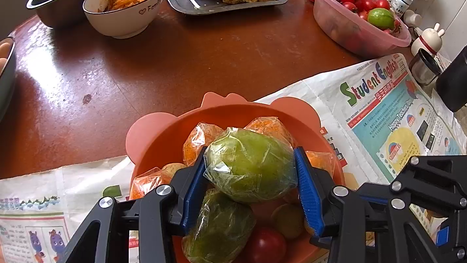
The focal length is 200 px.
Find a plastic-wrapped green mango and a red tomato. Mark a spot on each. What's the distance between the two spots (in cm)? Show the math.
Plastic-wrapped green mango: at (249, 165), depth ≈ 9.1 cm
Red tomato: at (265, 247), depth ≈ 10.0 cm
Difference across the image ≈ 5.9 cm
Depth difference = 10.0 − 9.1 = 0.9 cm
Total distance = √(difference across the image² + depth difference²) = √(5.9² + 0.9²) = 6.0 cm
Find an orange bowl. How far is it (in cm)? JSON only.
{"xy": [142, 154], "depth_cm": 12.3}
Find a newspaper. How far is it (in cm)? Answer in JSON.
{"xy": [383, 105], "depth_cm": 24.5}
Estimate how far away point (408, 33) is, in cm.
27.0
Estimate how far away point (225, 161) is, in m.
0.09
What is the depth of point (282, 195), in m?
0.10
